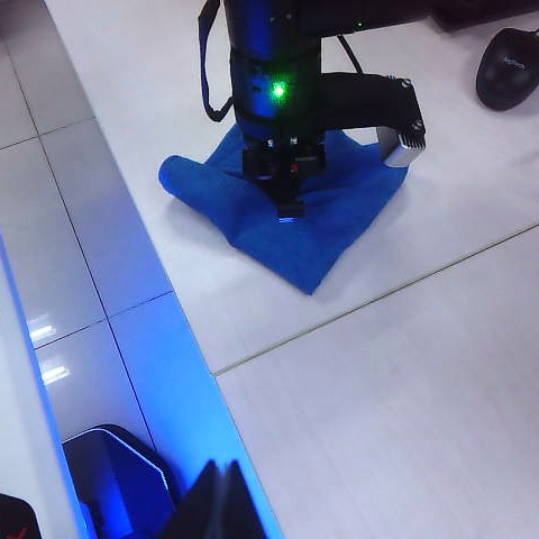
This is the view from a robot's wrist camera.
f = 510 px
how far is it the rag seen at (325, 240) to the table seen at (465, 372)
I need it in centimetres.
Looks like 14.7 cm.

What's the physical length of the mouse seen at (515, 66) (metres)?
0.093 m or so.

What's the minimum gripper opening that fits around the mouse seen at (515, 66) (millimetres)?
My estimate is 64 mm.

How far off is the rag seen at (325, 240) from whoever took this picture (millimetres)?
Around 421 mm.

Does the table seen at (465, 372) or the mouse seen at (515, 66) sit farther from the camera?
Probably the mouse.

